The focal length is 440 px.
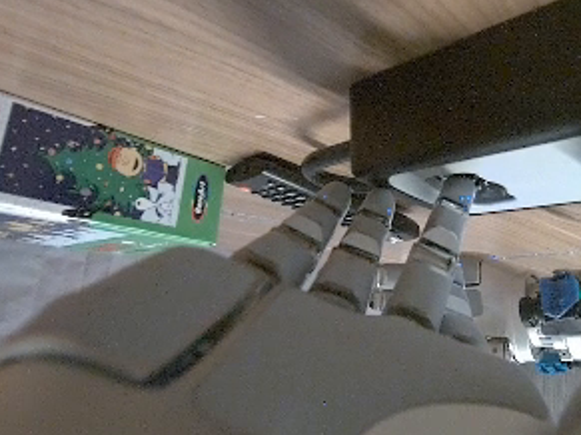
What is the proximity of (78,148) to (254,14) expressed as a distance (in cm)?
16.5

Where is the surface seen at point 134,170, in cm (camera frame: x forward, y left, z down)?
(31.5, 8.9, -2.7)

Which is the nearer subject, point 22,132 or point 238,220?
point 22,132

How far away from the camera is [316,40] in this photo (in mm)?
178

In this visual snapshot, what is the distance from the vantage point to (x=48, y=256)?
680 mm

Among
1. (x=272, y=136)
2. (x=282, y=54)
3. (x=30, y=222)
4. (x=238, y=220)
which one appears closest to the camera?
(x=282, y=54)

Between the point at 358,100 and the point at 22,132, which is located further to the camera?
the point at 22,132

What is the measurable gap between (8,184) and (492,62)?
24.8 cm

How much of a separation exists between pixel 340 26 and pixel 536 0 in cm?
7.1

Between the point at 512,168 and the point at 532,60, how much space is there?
0.041m

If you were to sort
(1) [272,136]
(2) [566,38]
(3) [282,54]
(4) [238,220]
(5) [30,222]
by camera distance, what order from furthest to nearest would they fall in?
1. (4) [238,220]
2. (5) [30,222]
3. (1) [272,136]
4. (3) [282,54]
5. (2) [566,38]

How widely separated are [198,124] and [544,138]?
7.91 inches

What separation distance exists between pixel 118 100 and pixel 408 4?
6.78 inches

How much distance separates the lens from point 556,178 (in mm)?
160

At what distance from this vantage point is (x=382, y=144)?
18.4cm

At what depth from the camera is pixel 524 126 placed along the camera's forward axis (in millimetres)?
135

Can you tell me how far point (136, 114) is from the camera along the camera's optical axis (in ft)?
0.925

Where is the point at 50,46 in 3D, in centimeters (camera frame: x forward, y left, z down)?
(22.5, 9.4, -6.6)

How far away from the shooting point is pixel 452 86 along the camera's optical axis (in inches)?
6.22

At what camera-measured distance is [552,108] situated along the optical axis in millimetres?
127

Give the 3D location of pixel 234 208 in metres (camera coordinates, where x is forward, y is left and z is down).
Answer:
(0.484, 0.049, -0.009)

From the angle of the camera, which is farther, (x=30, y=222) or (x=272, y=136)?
(x=30, y=222)

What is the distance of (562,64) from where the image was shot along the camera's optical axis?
0.125 metres
